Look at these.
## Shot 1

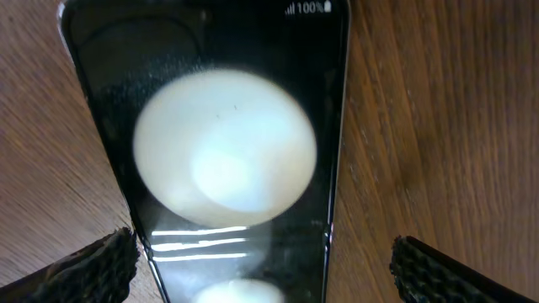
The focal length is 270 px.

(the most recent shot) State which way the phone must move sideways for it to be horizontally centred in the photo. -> Right.
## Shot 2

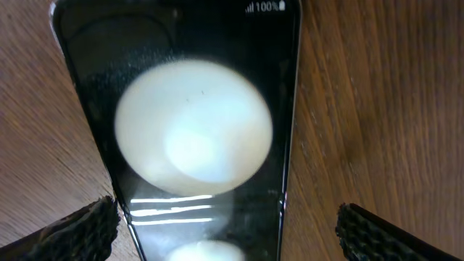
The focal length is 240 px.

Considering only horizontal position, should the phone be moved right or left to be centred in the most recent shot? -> Right.
